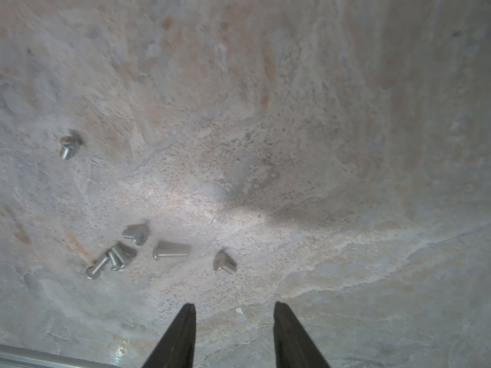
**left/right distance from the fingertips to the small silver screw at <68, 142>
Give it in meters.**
0.096 meters left.

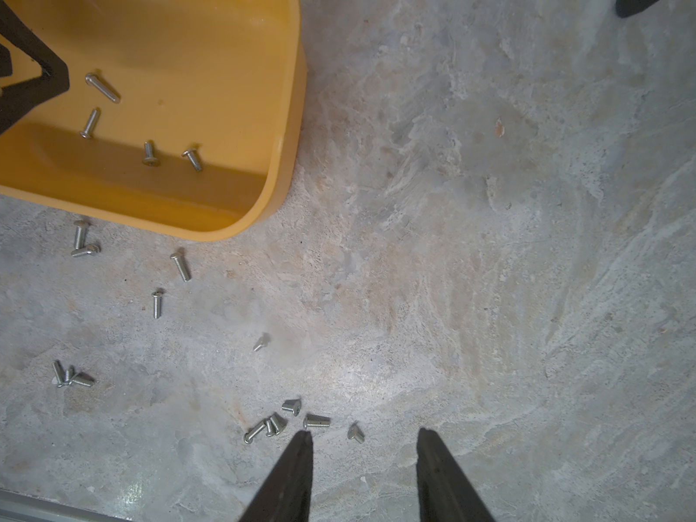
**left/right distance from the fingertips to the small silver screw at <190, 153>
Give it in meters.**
0.143 meters left.

